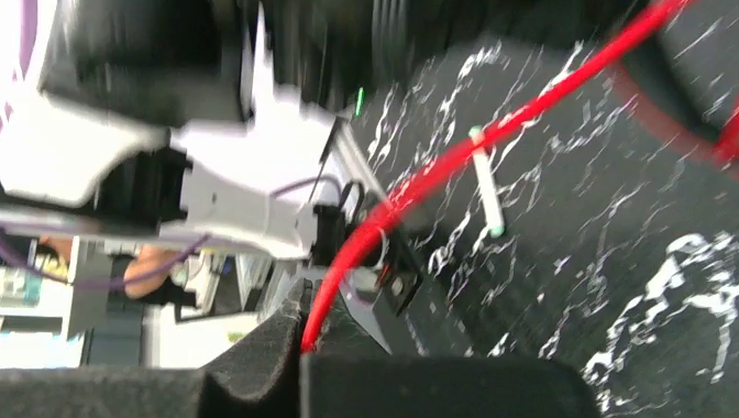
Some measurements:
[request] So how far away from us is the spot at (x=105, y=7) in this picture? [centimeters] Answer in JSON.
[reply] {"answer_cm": 14.3}
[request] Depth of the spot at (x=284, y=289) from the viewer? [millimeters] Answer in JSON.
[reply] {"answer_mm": 1037}
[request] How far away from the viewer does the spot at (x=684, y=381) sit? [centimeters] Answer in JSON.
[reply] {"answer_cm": 31.0}
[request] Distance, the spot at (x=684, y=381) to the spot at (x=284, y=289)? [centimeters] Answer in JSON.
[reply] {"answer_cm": 82.8}
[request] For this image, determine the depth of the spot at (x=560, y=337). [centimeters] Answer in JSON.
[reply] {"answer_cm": 39.6}
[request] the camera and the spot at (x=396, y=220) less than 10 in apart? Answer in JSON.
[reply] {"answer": false}
